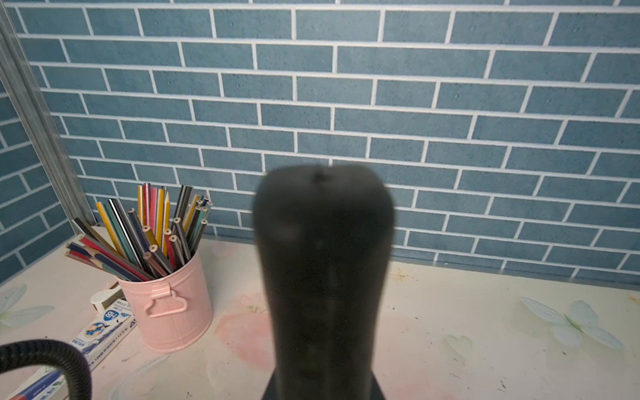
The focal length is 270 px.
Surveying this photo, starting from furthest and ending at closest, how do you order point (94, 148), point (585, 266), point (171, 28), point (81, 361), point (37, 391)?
point (94, 148) > point (585, 266) > point (171, 28) > point (37, 391) > point (81, 361)

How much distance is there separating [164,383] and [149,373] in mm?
28

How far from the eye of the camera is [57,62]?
0.482 meters

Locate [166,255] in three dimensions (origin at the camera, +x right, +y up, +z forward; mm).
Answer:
(-176, -60, 308)

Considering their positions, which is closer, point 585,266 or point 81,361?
point 81,361

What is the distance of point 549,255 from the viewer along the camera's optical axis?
0.508 meters

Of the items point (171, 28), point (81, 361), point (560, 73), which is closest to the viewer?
point (81, 361)

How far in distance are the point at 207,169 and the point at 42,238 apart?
14.82 inches

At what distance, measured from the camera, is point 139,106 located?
49.6cm

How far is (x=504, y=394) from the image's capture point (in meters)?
0.324

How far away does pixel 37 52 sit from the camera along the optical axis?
479 mm

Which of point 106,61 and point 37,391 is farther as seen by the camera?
point 106,61

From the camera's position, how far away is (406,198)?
0.498 metres

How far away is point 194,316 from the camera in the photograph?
353 mm

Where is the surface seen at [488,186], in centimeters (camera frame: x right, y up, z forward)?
(28.7, 2.1, 46.6)

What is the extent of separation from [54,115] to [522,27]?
813 millimetres

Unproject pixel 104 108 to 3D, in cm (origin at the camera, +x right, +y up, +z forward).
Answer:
(-40.6, 16.1, 50.7)

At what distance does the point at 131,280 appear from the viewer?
30.8 cm

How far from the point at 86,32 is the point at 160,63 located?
13.0 centimetres

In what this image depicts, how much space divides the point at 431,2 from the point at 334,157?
24.4cm

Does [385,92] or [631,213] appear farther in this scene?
[631,213]

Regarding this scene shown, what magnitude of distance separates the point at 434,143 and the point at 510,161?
0.122 m

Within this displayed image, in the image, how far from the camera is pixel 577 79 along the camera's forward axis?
38.4 cm
